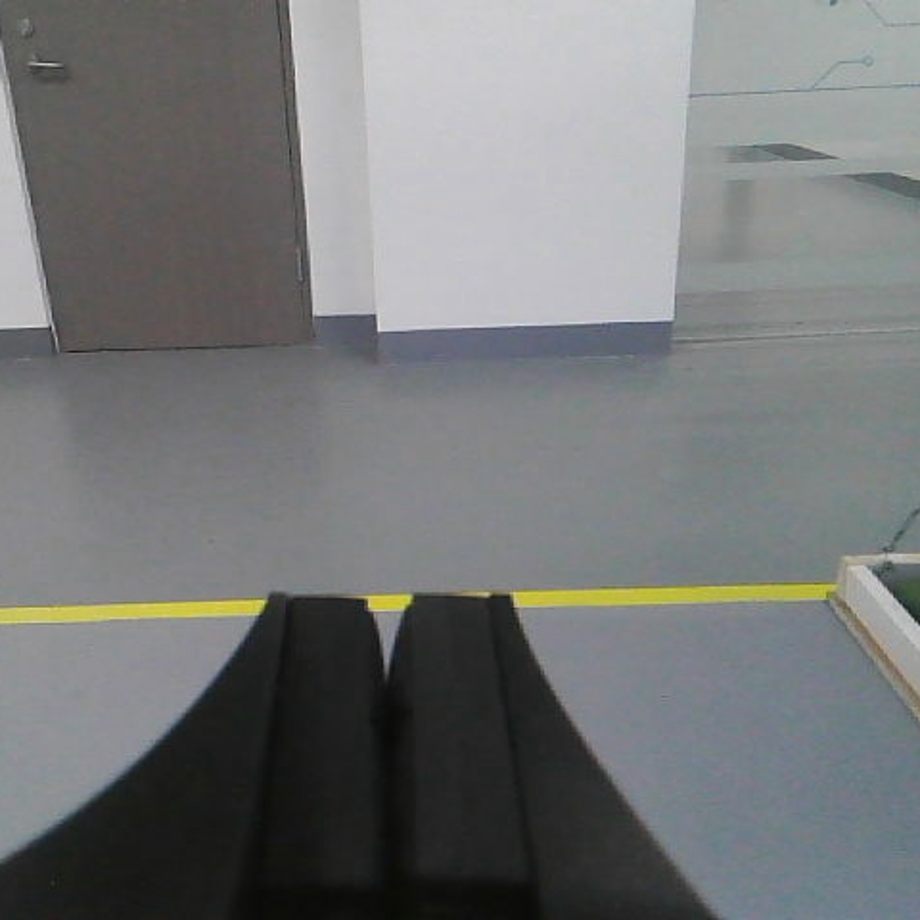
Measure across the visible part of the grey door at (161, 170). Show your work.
Real size ≈ 90.1 cm
Edges: (27, 181), (299, 160)
Apparent size = √((299 - 27)² + (181 - 160)²) = 273 px
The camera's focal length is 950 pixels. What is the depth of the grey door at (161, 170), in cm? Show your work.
Depth = focal length · real size / apparent size = 950 · 90.1 / 273 = 313.5 cm
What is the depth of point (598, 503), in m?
2.105
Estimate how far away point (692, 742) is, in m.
1.391
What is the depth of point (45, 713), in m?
1.525
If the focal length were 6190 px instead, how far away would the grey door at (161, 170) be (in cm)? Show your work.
Depth = focal length · real size / apparent size = 6190 · 90.1 / 273 = 2042.9 cm
